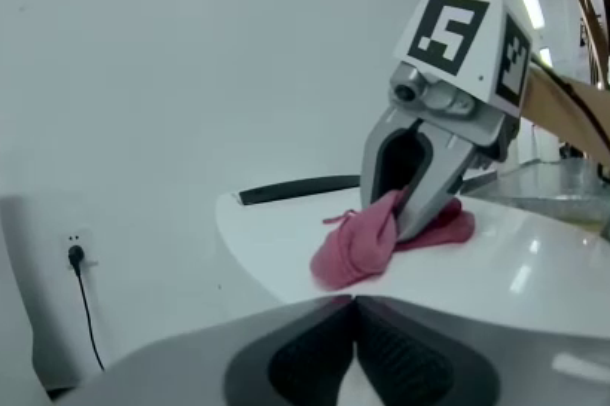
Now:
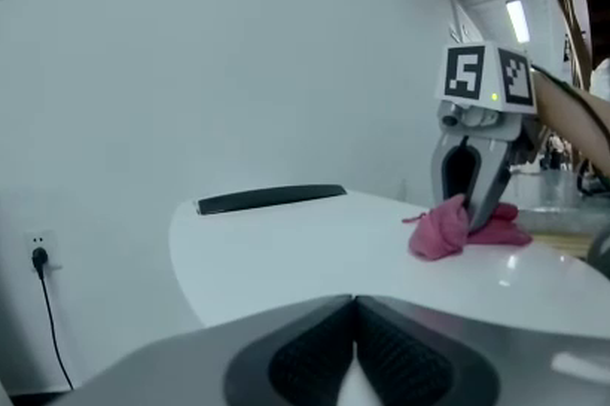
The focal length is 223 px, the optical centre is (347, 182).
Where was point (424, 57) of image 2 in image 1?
hidden
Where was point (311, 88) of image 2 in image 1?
[333, 82]
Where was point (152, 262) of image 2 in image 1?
[188, 255]
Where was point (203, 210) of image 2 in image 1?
[244, 201]
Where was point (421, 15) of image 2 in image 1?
hidden
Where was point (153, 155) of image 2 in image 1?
[186, 152]
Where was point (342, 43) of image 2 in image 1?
[360, 37]
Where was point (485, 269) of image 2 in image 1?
[518, 243]
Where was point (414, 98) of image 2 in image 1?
hidden
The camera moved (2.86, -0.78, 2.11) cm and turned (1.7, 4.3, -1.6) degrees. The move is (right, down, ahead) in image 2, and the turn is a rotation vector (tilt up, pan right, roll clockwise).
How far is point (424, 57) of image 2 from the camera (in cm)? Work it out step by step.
In image 1: hidden, so can't triangulate
Depth ≈ 136.9 cm
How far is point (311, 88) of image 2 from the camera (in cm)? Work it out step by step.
In image 1: (333, 82)
Lens distortion: small
With the camera's turn undone = (333, 82) rotated by (-1.7, -4.3, 1.6) degrees = (319, 89)
Shift in x = 319 − 311 = 8 px, too small to triangulate
Depth ≈ 75.2 cm
